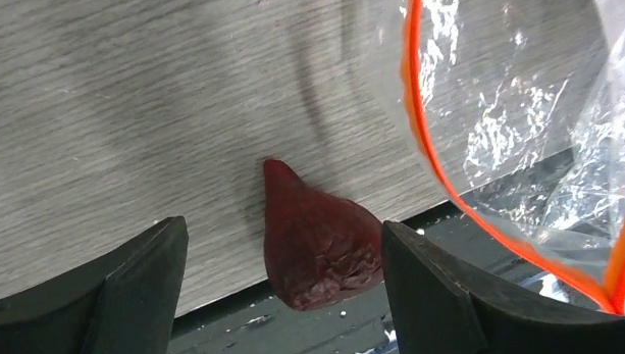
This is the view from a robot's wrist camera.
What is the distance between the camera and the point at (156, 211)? The depth is 17.6 centimetres.
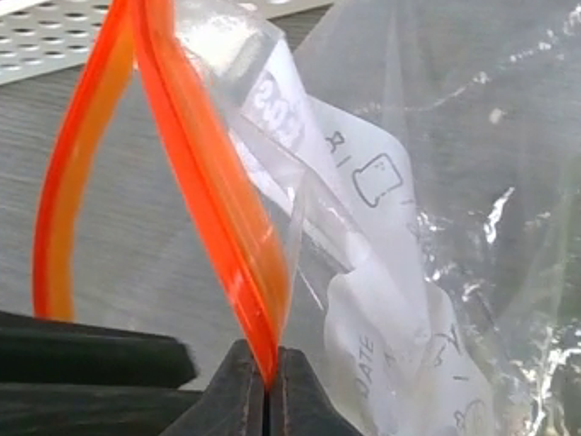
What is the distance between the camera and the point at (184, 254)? The depth is 33.2 centimetres.
